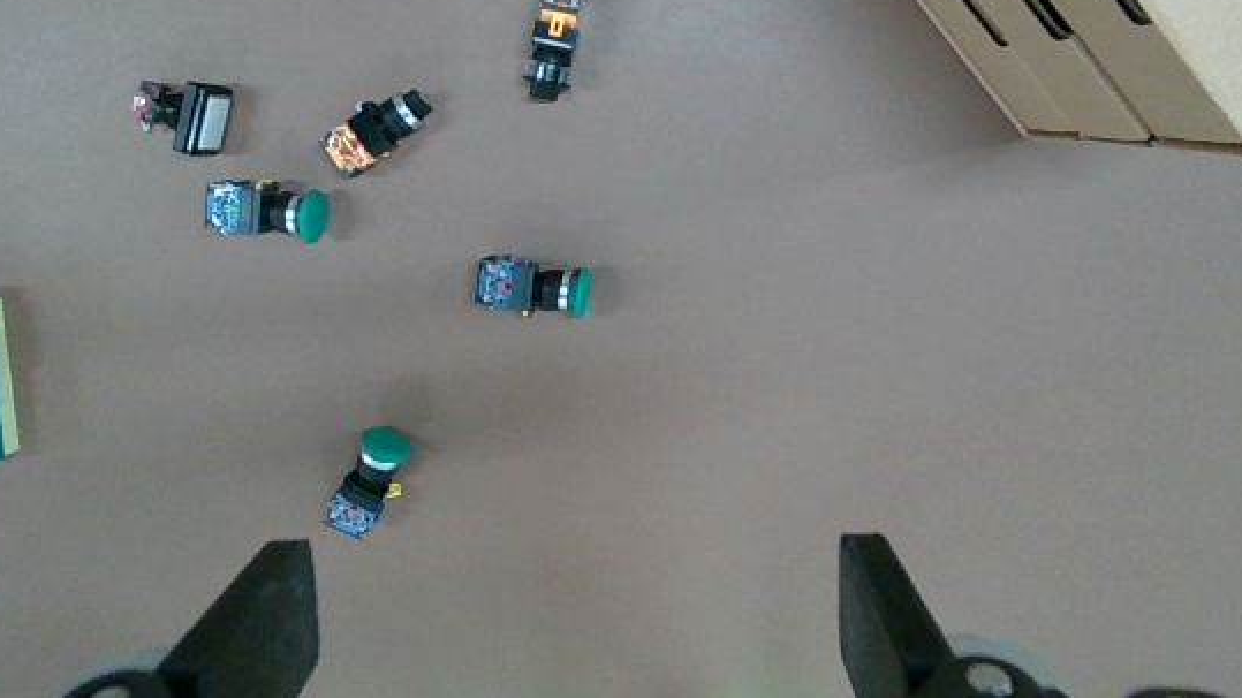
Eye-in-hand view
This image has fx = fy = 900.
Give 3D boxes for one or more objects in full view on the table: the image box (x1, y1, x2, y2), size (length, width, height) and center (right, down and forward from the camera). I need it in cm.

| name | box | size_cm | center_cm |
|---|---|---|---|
| small toy figure | [134, 81, 233, 157] | [6.5, 4.7, 3.3] | [-31.0, -16.4, 62.0] |
| small toy figure | [205, 180, 330, 244] | [8.4, 4.0, 3.3] | [-25.0, -10.1, 63.7] |
| small toy figure | [475, 253, 592, 318] | [8.0, 3.9, 3.0] | [-6.2, -4.7, 65.0] |

